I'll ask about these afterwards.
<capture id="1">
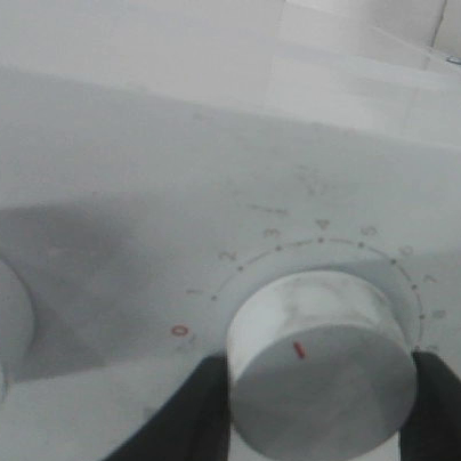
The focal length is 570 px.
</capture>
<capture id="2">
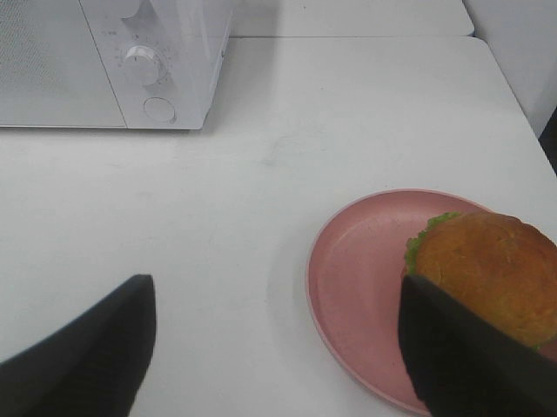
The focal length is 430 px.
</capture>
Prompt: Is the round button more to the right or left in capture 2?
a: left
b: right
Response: a

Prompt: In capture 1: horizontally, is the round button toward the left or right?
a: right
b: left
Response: a

